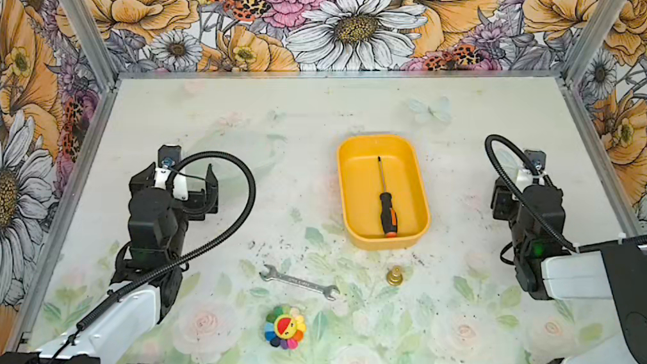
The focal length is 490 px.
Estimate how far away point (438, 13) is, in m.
1.14
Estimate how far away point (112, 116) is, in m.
1.16
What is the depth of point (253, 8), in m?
1.13
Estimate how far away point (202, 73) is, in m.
1.29
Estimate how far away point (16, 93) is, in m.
0.91
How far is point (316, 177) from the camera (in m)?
1.05
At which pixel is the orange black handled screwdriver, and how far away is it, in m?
(389, 221), 0.942 m
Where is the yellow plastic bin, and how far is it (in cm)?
(403, 170), 105.6 cm
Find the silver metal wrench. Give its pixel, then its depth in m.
(272, 275), 0.901 m
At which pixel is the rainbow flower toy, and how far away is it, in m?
(284, 323), 0.832 m
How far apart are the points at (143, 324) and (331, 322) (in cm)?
36.3
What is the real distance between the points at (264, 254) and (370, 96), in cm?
48.1
